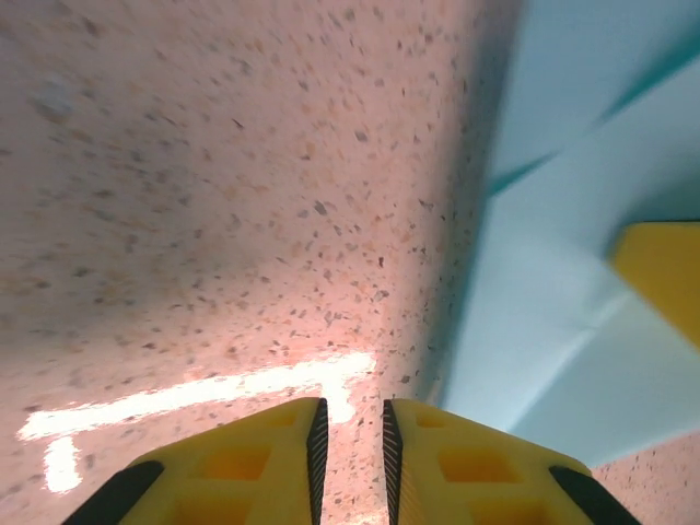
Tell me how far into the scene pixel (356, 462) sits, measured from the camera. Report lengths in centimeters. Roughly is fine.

16 cm

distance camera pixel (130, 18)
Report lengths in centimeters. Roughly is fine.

10 cm

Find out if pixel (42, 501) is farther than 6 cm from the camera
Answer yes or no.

yes

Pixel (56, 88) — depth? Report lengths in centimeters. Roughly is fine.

10 cm

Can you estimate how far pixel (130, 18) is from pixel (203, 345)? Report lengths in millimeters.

88 mm

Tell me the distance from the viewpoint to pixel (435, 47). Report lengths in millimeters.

142 mm

